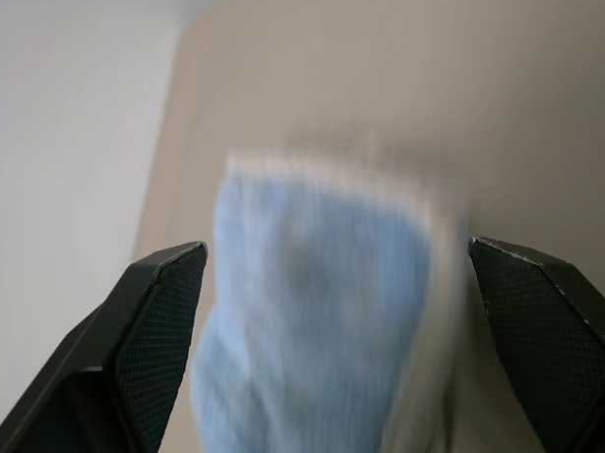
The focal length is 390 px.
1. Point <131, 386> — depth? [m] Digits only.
0.061
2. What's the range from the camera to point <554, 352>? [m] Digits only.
0.068
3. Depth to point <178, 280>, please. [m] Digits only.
0.081
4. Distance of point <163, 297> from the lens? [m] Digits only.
0.072
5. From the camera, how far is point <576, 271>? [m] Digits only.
0.071
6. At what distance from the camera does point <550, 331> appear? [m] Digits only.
0.069
